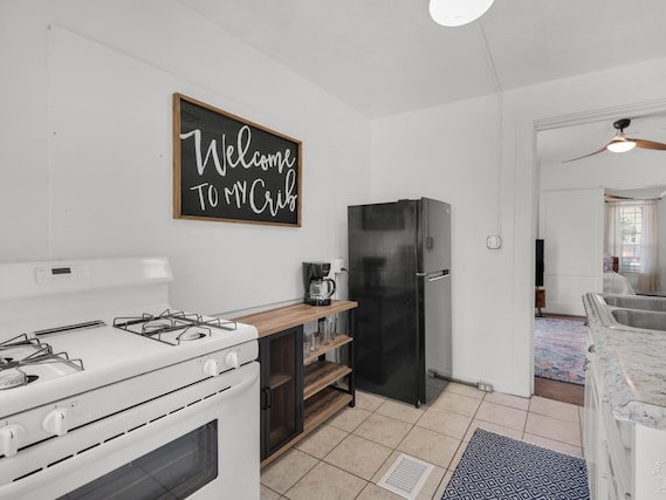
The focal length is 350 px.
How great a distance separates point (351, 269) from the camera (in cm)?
286

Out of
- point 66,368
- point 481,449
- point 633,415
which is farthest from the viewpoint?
point 481,449

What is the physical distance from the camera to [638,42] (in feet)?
6.74

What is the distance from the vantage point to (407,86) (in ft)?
8.91

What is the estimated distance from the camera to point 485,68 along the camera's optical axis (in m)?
2.42

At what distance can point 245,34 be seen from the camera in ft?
6.80

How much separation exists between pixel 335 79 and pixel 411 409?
8.30ft

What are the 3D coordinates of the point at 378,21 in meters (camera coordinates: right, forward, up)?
(0.26, 1.94, 1.28)

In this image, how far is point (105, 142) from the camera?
1546mm

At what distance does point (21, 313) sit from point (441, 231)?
2502 mm

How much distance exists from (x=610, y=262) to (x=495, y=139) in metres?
6.01

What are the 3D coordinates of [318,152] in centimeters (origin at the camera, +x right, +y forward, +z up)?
(-11, 275, 77)

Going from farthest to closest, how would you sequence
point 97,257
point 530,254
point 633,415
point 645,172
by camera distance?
point 645,172 → point 530,254 → point 97,257 → point 633,415

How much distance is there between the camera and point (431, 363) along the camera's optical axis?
2.62m

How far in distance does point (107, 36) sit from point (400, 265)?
207 cm

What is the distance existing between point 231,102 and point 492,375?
2.81 meters

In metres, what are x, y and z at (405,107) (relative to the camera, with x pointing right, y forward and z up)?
(0.66, 3.12, 1.29)

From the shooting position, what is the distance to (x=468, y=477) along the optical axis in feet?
5.86

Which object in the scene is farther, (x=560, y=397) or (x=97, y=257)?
(x=560, y=397)

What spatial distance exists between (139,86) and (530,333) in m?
3.03

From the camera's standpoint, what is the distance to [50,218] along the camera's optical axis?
4.58 ft

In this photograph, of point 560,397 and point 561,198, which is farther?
point 561,198

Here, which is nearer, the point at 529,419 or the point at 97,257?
the point at 97,257
